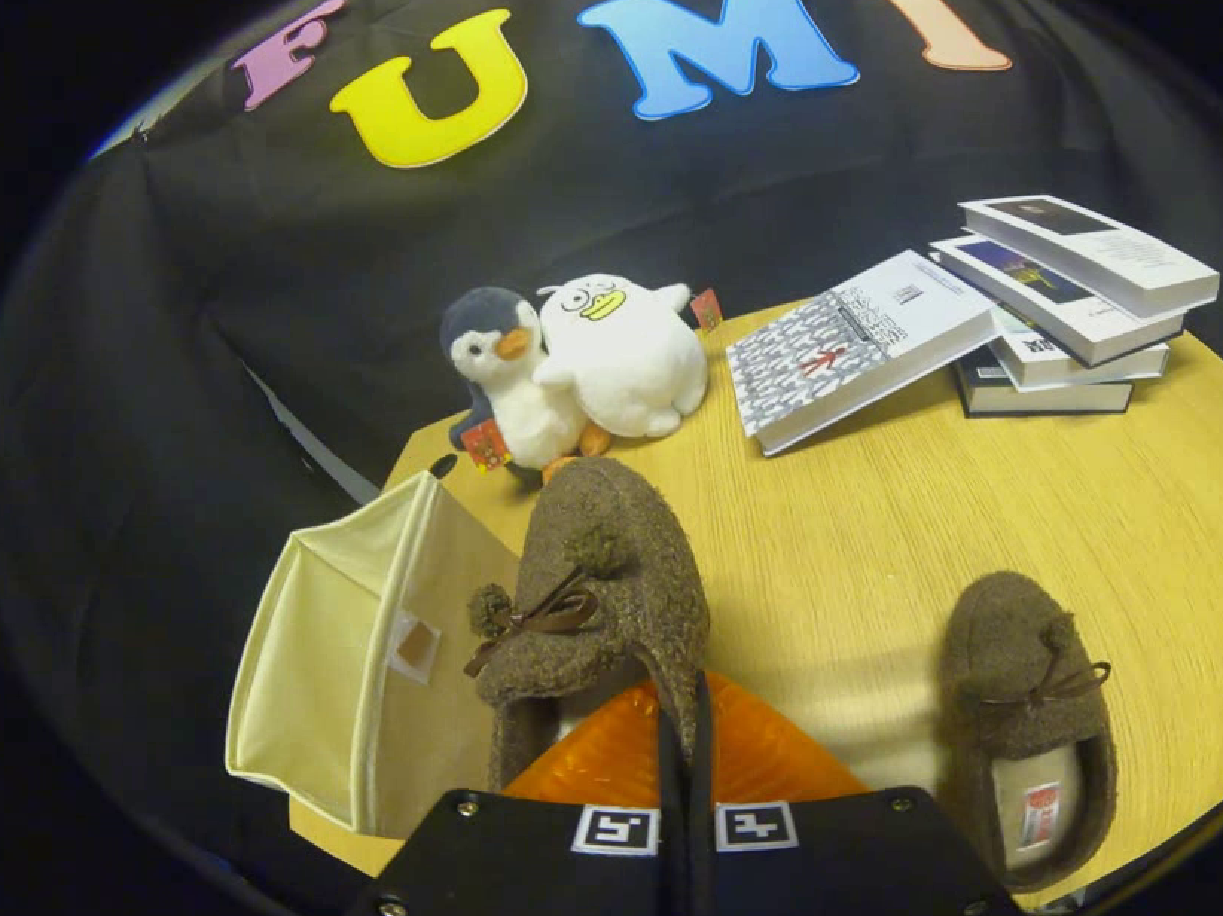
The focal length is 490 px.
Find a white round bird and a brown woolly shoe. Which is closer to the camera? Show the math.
White round bird: pixel (621, 339), depth ≈ 43.5 cm
Brown woolly shoe: pixel (1024, 711), depth ≈ 16.4 cm
Comparison: 16.4 < 43.5
Closer to the camera: brown woolly shoe
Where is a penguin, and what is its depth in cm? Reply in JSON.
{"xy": [488, 324], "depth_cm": 40.1}
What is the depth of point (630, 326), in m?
0.44
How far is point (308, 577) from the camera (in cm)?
31.3
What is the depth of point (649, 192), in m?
0.58
